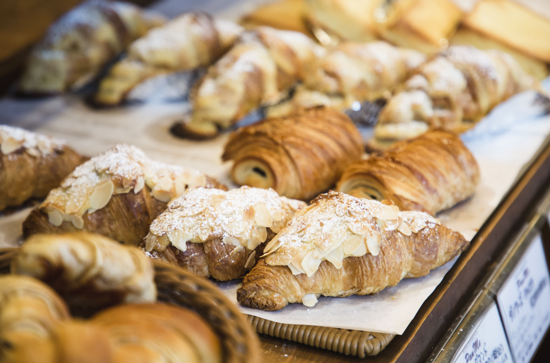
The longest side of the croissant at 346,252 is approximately 14.6 centimetres.
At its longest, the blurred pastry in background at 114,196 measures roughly 14.9 centimetres.
